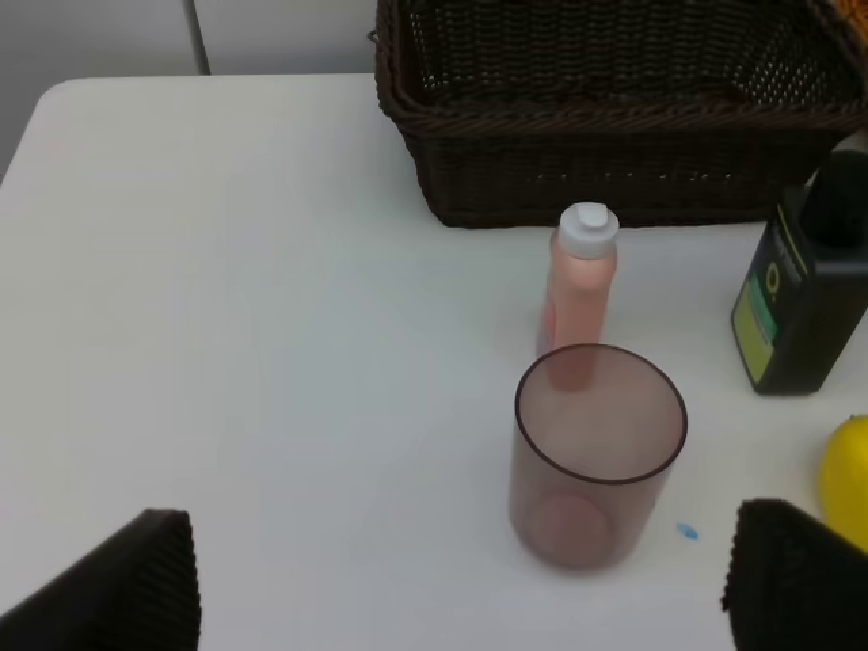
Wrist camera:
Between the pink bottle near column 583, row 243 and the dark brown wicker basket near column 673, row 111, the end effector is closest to the pink bottle.
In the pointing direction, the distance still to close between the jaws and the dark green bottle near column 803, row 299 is 0.263 m.
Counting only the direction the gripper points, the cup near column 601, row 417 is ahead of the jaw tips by 0.235 m.
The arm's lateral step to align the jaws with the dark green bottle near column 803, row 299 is 0.169 m right.
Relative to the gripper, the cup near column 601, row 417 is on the right.
